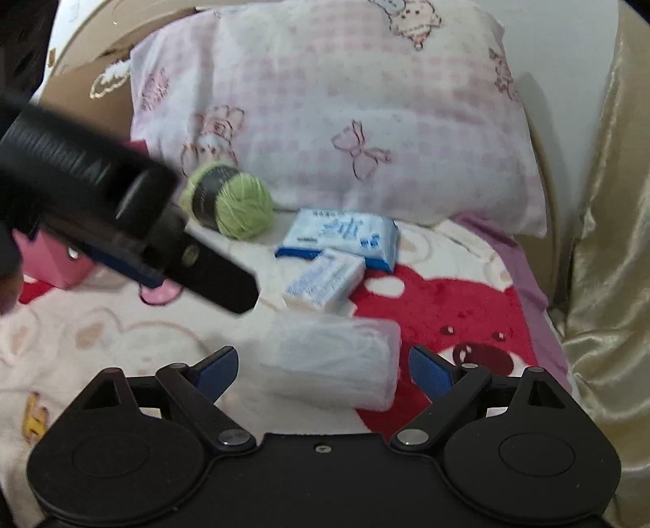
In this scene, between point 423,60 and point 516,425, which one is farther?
point 423,60

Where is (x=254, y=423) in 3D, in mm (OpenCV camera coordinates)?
(-44, 90, 175)

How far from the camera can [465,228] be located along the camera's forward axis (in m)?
0.336

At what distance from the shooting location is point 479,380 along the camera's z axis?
80 millimetres

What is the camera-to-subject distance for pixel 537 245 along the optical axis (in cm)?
49.9

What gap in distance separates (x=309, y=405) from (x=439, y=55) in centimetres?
43.2

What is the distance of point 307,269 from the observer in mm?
274

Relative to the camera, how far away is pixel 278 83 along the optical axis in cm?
35.0

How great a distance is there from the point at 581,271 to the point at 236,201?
0.679 metres

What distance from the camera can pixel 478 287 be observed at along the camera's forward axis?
0.274 metres

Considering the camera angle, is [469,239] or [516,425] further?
[469,239]

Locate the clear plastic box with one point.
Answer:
[337,362]

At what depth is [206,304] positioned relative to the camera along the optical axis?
25.7 centimetres

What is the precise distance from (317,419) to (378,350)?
0.194 ft

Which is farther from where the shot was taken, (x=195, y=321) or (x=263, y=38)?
(x=263, y=38)

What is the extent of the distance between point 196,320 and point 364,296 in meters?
0.149

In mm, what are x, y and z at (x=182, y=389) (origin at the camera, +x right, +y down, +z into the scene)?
(-39, 29, 74)

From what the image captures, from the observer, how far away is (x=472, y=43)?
28.2 cm
